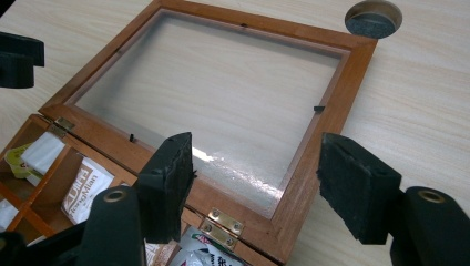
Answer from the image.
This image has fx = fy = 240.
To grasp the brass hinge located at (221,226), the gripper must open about 2.2 centimetres.
